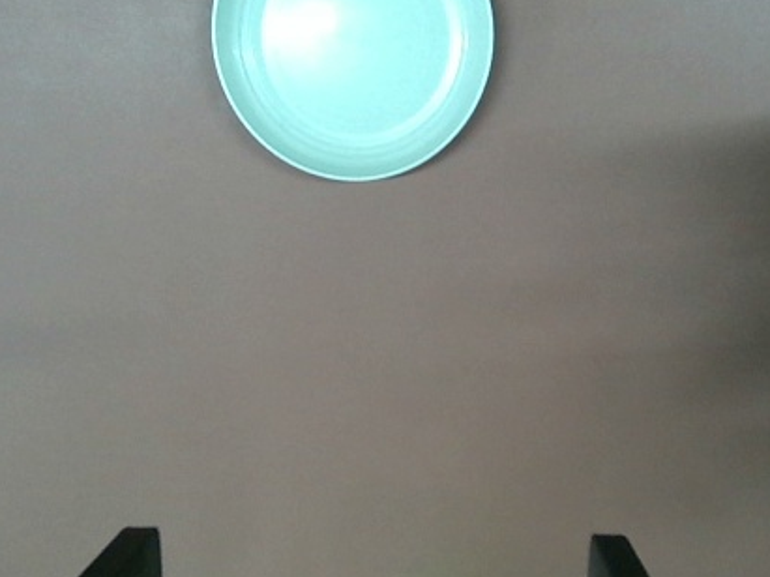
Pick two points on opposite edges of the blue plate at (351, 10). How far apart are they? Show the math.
Physical span ≈ 19.8 cm
Edges: (212, 31), (491, 31)
Span in pixels = 491 − 212 = 279 px
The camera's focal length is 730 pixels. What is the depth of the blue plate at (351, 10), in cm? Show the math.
Depth = focal length × physical span ÷ span in pixels = 730 × 19.8 ÷ 279 = 51.8 cm
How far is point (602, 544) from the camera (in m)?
0.142
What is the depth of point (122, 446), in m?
0.642
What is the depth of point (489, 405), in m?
0.622
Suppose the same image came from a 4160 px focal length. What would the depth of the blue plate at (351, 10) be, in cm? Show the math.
Depth = focal length × physical span ÷ span in pixels = 4160 × 19.8 ÷ 279 = 295.2 cm
